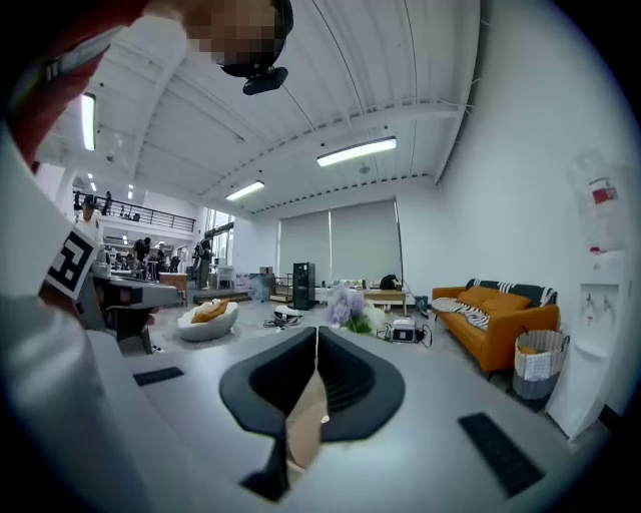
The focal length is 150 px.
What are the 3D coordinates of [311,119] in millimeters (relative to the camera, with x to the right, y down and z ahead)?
(-120, -1829, 1623)

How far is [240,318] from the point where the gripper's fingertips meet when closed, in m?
2.951

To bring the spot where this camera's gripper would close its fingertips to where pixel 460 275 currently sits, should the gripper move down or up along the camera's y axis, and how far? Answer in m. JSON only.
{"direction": "down", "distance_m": 0.289}

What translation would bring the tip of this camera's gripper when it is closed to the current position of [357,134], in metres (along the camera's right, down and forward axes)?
(0.523, -1.777, 1.677)

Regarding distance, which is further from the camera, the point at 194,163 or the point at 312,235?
the point at 312,235

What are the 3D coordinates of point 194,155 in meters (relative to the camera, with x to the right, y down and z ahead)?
(-2.244, -1.776, 1.916)

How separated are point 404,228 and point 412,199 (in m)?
0.694

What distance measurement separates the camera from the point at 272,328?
6.837 feet

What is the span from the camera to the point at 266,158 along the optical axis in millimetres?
2218

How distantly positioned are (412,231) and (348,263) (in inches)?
64.67

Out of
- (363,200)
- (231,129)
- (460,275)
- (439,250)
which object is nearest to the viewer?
(231,129)

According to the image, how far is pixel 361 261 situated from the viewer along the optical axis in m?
3.535

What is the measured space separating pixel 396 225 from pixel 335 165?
6.158ft

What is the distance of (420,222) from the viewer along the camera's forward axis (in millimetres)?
2868

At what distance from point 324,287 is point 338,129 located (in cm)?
331.2

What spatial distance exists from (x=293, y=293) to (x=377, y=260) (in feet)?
6.713

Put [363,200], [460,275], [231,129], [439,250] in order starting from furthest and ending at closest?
[363,200] → [439,250] → [460,275] → [231,129]

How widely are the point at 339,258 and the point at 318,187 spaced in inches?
71.01

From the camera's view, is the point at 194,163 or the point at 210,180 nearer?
the point at 194,163

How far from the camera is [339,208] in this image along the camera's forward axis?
3.836 metres

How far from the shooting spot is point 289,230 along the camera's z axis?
175.29 inches

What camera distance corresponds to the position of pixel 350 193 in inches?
139.81

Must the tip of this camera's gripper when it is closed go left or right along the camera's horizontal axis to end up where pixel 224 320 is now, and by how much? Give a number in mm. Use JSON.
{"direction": "left", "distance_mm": 1169}

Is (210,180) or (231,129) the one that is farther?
(210,180)

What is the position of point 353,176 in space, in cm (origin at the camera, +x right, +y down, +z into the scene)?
(69.5, -170.1, 300.5)

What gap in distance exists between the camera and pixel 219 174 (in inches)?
102.37

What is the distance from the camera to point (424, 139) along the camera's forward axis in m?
1.754
